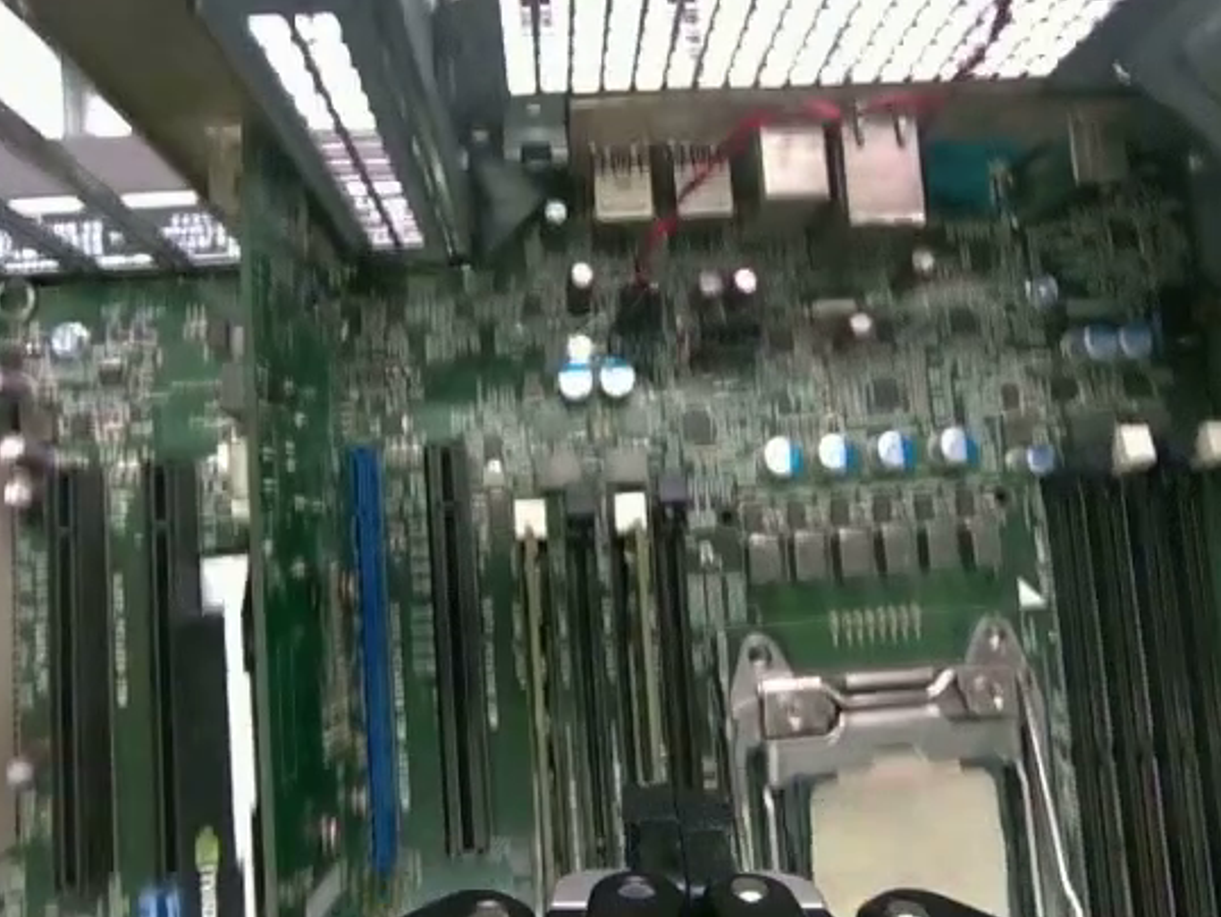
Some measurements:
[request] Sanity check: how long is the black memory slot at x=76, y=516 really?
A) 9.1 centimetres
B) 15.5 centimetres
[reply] A
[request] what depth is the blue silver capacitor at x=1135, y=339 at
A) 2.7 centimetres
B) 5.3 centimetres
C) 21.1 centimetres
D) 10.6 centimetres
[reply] C
